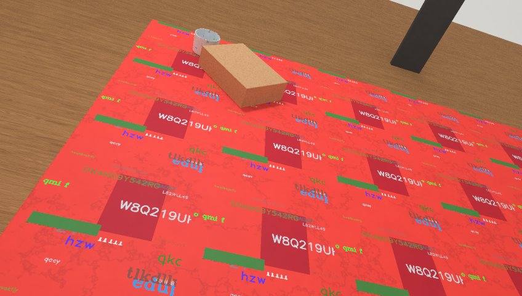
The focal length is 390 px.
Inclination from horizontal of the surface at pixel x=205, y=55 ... 90°
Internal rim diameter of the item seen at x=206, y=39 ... 65 mm
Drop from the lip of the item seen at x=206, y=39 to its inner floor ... 45 mm
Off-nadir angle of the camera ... 53°
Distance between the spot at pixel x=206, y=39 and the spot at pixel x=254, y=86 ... 277 mm
